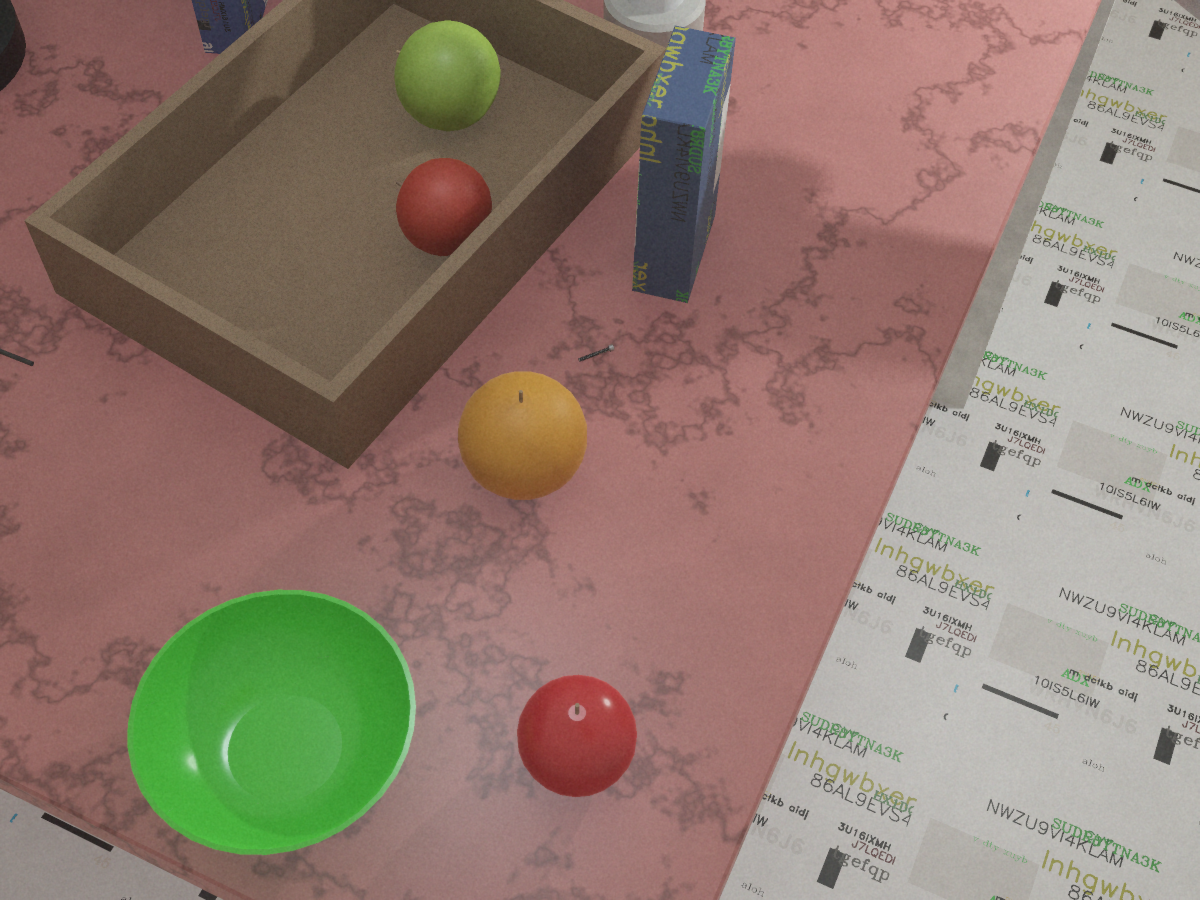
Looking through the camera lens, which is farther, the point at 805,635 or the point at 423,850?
the point at 805,635

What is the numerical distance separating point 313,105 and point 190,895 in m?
0.774

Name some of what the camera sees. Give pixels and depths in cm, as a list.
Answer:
- box (681,161): 97.0 cm

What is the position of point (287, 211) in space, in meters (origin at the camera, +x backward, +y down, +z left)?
(-1.120, -0.173, 0.227)

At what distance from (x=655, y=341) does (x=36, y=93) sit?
0.526m

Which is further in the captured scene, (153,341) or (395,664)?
(153,341)

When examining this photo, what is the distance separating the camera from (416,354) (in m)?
1.007

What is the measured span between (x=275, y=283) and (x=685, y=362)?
29.3cm

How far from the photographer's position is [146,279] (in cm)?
99.0

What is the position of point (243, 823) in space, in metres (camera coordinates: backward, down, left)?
(-0.858, 0.207, 0.198)

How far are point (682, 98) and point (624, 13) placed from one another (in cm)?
27.1

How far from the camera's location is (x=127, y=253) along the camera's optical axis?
1.096 m

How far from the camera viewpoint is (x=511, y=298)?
1.083 m

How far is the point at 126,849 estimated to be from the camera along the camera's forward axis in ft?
2.900

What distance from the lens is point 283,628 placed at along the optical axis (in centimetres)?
90.8

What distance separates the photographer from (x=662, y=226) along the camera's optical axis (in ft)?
3.361

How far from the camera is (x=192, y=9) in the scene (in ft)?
4.075
